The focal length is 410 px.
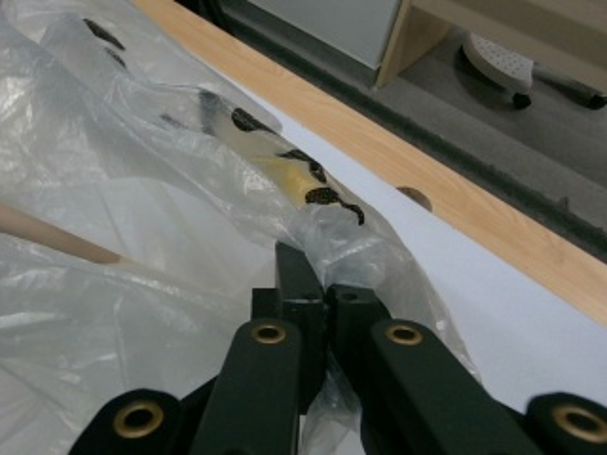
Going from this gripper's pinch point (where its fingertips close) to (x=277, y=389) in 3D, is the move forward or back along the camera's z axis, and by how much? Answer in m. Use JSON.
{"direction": "back", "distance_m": 0.056}

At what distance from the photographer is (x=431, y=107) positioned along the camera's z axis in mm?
1594

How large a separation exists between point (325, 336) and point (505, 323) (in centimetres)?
32.1

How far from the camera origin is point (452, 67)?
1773 millimetres

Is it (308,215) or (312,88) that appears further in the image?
(312,88)

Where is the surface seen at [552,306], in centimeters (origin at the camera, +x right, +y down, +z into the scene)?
(21.8, 6.9, 37.9)

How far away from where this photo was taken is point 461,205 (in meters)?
0.466

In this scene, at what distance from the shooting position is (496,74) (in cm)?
159.0

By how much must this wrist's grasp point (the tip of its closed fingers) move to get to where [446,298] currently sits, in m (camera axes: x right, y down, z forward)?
(0.120, 0.054, 0.245)

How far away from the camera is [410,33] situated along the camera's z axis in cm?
153.3

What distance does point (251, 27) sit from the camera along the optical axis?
171.9cm

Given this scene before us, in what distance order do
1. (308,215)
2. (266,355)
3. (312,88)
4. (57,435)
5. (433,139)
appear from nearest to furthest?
(266,355) < (308,215) < (57,435) < (312,88) < (433,139)

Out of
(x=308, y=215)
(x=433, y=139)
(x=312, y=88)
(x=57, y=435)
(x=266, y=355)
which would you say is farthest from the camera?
(x=433, y=139)

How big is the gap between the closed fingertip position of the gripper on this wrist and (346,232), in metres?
0.014

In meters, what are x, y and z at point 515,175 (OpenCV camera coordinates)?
(0.710, -0.176, 1.447)

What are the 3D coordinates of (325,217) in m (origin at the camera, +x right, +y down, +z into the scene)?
(0.006, -0.003, 0.122)

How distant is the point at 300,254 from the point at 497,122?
67.08 inches

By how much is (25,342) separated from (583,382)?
418 mm

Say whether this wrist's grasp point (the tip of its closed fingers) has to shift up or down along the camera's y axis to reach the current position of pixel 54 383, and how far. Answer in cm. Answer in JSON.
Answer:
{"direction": "down", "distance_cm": 9.8}

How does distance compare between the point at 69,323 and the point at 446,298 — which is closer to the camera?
the point at 69,323

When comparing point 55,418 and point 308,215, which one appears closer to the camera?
point 308,215

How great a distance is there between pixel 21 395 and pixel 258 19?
1740 mm

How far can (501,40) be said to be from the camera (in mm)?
1242

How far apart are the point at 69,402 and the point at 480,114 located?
5.489 ft

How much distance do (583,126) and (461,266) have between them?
64.57 inches

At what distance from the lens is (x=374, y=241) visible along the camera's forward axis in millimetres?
114

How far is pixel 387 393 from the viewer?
0.205 feet
